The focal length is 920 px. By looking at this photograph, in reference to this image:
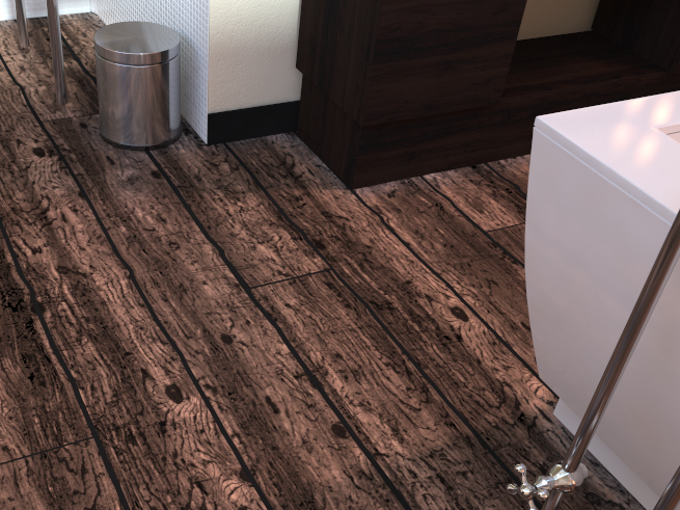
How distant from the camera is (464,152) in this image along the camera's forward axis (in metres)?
2.49

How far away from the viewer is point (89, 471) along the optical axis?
5.11 ft

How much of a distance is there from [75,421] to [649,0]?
6.59 feet

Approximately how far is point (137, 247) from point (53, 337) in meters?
0.34

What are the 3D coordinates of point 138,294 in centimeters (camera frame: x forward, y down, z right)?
(194, 8, -43)

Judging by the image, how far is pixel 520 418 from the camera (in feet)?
5.78

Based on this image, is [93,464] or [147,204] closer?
[93,464]

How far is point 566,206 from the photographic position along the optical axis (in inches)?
51.4

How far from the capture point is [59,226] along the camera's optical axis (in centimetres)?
211

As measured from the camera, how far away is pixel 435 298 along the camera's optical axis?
2.03 meters

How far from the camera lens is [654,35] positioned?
8.84 ft

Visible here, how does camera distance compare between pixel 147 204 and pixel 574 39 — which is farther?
pixel 574 39

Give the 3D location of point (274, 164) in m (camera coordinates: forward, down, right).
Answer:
(2.44, -0.24, -0.17)

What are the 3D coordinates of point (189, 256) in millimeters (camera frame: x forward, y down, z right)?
(2070, 2, -340)

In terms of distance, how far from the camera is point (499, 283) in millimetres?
2105

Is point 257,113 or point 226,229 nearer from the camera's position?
point 226,229

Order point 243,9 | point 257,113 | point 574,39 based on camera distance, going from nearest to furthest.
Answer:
point 243,9
point 257,113
point 574,39

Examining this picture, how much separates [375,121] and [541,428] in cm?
86

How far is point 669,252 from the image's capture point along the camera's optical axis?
1.08 m

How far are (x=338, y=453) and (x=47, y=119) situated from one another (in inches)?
54.7

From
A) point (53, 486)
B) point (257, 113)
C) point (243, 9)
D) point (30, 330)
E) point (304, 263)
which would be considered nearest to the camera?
point (53, 486)

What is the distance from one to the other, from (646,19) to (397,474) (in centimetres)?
172

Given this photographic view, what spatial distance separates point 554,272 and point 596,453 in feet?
1.41
